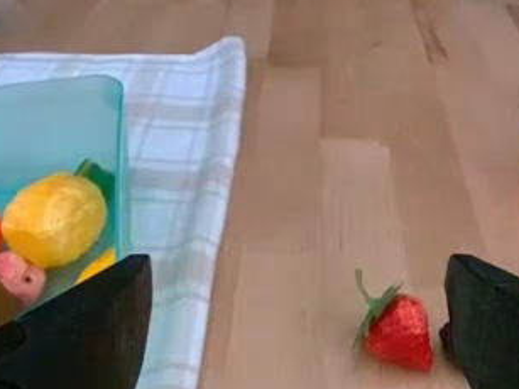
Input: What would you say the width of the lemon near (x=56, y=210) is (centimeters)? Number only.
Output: 4.7
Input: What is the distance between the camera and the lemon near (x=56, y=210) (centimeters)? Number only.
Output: 27.8
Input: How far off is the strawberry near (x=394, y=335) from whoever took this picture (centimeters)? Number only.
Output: 25.0
